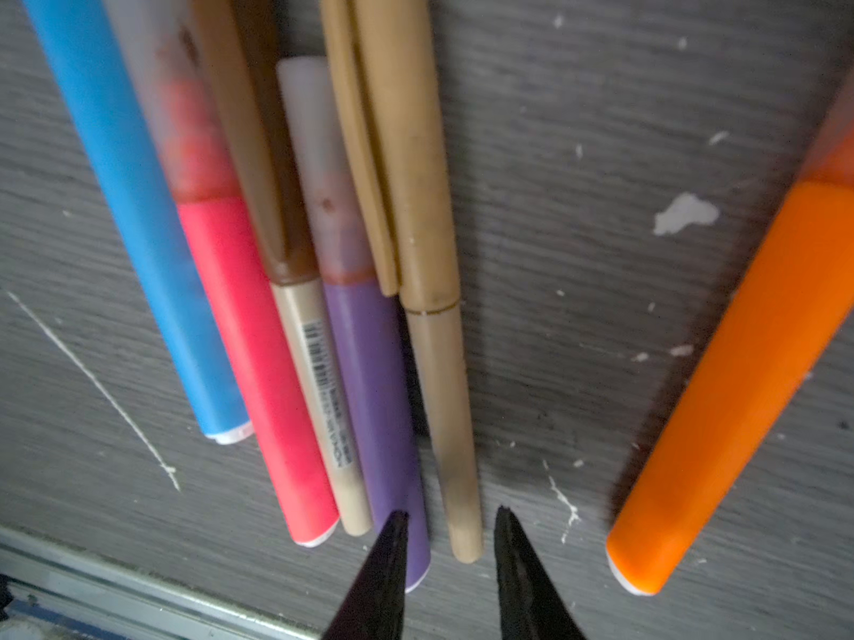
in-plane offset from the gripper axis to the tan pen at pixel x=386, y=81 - 1 centimeter left, 9 centimeters up.
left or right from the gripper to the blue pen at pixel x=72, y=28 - Left.
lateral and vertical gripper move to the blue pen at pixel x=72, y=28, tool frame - 6 centimeters left, 10 centimeters up.
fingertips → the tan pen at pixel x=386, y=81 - 9 centimeters.
